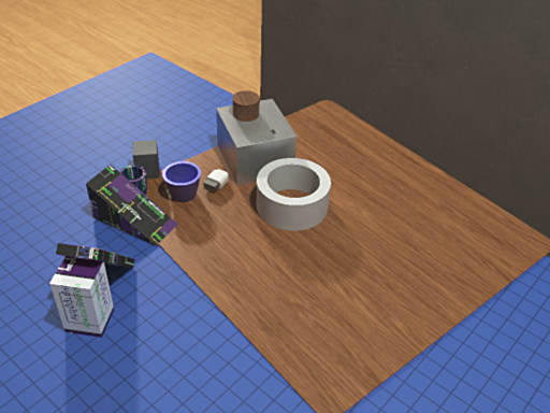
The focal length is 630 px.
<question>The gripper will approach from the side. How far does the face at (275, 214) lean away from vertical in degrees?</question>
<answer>around 0 degrees</answer>
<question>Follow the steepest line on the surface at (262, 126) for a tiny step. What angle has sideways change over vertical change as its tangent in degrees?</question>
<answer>around 90 degrees</answer>
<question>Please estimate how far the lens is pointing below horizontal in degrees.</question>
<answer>around 42 degrees</answer>
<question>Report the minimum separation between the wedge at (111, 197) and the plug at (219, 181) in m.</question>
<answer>around 0.081 m</answer>
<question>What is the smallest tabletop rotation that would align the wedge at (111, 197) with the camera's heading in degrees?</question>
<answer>around 62 degrees</answer>
